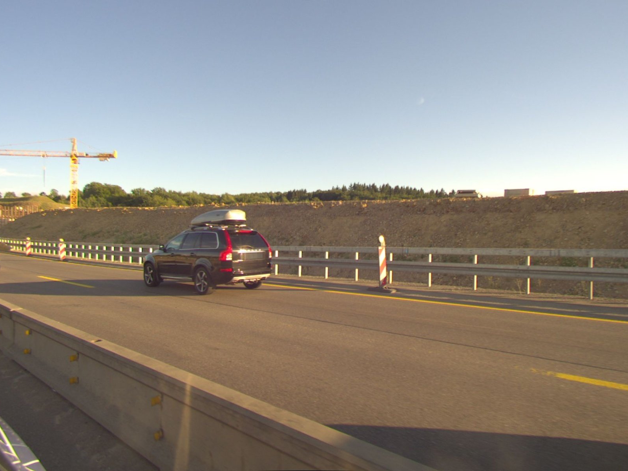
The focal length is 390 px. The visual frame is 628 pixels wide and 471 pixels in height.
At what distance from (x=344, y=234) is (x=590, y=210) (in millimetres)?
11736

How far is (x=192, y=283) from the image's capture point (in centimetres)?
1049

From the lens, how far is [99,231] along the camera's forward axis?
45.7m

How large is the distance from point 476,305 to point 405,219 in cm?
1320

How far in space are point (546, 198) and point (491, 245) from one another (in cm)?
424

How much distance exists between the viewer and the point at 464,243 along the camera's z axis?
1775cm

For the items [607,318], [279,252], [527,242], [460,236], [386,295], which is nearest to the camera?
[607,318]

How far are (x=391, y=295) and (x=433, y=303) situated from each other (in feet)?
4.54

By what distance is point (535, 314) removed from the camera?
7551mm

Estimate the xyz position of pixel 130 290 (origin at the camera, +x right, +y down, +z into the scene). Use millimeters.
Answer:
(-5667, 1654, 12000)

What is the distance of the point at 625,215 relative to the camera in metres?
15.2

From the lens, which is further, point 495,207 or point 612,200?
point 495,207

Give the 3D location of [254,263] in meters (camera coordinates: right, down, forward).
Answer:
(-1.33, 0.61, 8.80)

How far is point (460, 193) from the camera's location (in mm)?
21953

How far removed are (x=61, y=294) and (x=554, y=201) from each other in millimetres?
19359

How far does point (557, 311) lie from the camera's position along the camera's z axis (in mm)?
7796

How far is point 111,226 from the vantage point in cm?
4566

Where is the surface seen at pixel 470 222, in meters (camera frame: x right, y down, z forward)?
(7.57, -0.62, 19.01)

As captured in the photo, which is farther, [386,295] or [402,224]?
[402,224]

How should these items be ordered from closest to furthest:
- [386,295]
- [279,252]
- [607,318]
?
[607,318] < [279,252] < [386,295]

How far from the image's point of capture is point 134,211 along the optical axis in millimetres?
47824

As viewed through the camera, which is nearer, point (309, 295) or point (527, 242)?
point (309, 295)

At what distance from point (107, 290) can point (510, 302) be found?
11.3m
